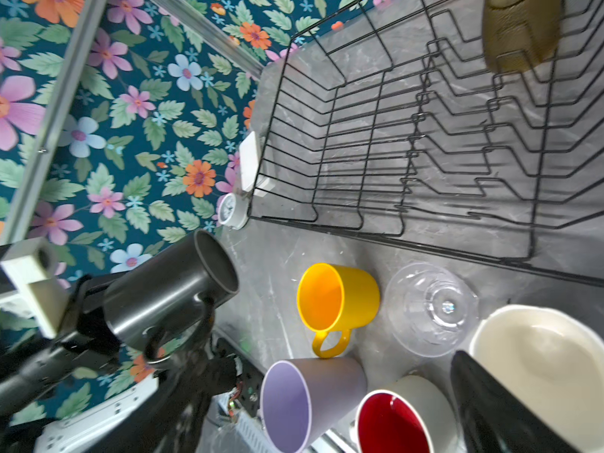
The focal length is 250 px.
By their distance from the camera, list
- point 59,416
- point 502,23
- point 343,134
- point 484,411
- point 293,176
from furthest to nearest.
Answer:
1. point 59,416
2. point 293,176
3. point 343,134
4. point 502,23
5. point 484,411

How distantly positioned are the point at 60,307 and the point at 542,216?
0.509 metres

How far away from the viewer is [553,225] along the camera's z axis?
0.238m

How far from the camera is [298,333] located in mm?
479

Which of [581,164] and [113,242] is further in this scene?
[113,242]

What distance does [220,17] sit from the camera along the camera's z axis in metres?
0.699

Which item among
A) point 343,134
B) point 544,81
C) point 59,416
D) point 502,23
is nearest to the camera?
point 502,23

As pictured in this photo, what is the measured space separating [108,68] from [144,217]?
13.41 inches

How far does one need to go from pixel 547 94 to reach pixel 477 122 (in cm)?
7.2

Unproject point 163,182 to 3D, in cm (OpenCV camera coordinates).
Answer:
(-38.1, -11.8, 75.2)

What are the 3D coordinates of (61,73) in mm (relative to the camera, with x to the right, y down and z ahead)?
(-500, -301, 584)

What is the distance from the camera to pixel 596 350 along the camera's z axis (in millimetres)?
144

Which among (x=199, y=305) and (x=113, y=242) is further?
(x=113, y=242)

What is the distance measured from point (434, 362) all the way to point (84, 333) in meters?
0.379

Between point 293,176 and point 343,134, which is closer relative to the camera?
point 343,134

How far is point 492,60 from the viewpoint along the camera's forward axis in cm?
26.6

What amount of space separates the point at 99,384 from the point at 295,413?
25.17 inches

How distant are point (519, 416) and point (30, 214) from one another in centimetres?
80.3

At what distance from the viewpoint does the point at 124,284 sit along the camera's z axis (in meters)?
0.265

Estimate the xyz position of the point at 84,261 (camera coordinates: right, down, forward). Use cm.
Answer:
(-51.3, 7.7, 67.2)

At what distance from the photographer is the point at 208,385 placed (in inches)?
3.62

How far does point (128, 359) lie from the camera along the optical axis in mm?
745

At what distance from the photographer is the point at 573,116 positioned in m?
0.238
